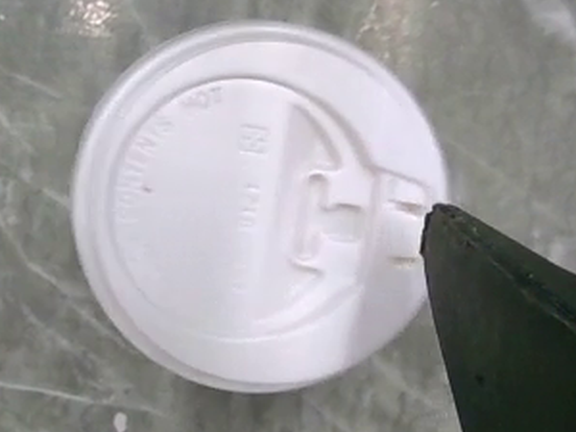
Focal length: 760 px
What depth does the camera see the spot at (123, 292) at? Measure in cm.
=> 17.3 centimetres
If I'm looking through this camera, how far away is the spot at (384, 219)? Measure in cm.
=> 17.5 centimetres
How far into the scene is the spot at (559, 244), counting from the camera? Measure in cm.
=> 30.6 centimetres
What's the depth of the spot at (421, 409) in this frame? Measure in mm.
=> 312 millimetres
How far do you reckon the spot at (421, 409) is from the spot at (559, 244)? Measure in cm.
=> 8.5 centimetres
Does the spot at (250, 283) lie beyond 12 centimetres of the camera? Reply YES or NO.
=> YES
